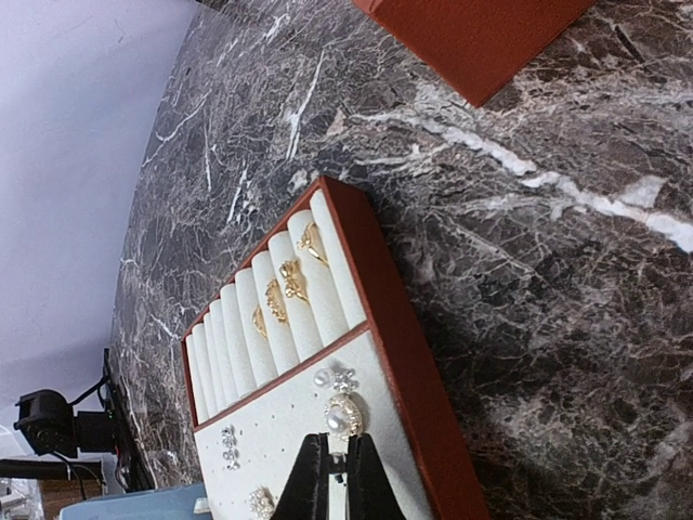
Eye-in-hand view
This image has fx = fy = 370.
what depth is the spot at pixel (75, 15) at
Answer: 44.2 cm
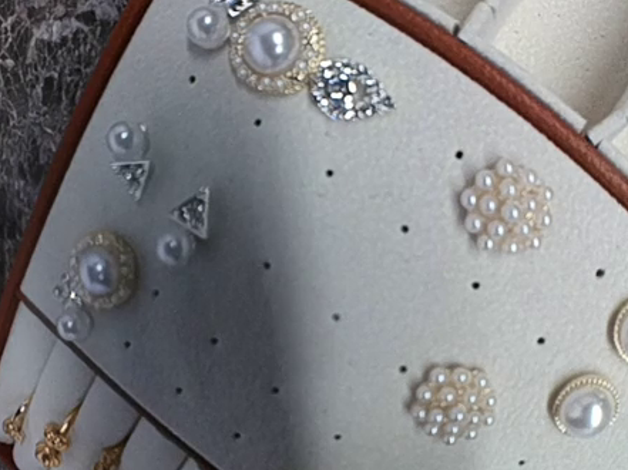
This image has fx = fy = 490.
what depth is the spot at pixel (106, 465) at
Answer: 10.2 cm
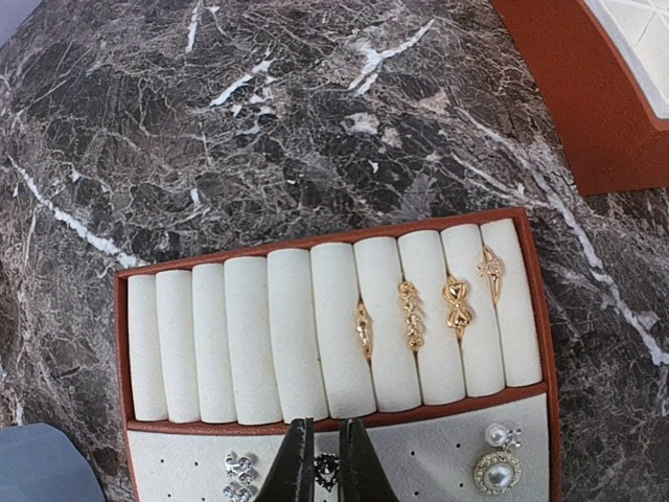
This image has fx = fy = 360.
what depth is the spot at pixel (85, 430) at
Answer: 13.7 cm
